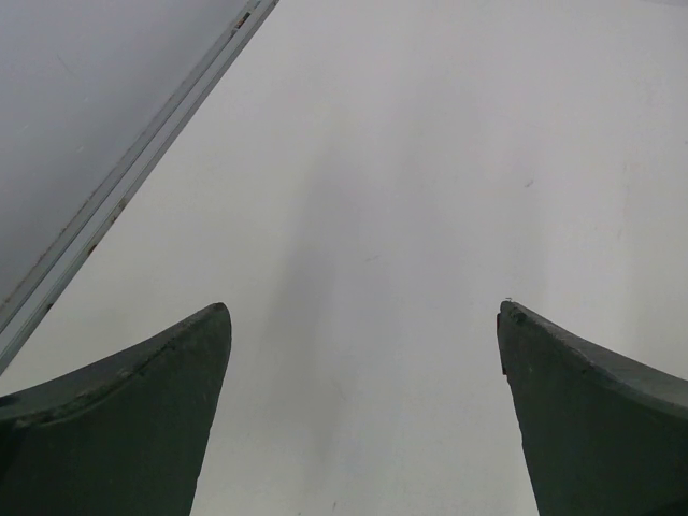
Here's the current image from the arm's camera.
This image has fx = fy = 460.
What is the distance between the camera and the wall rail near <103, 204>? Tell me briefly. Approximately 330 millimetres.
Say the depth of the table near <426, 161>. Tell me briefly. It's 305 millimetres away.
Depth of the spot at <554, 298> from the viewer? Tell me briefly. Roughly 246 millimetres.
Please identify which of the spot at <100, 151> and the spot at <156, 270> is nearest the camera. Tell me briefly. The spot at <156, 270>, by the look of it.
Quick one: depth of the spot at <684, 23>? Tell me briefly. I'd estimate 378 millimetres.
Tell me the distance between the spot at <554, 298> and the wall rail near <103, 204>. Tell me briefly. That's roughly 300 millimetres.
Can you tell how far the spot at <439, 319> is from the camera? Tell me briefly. The spot at <439, 319> sits about 243 millimetres away.
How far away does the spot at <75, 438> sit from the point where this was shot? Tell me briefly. Somewhere near 69 millimetres.
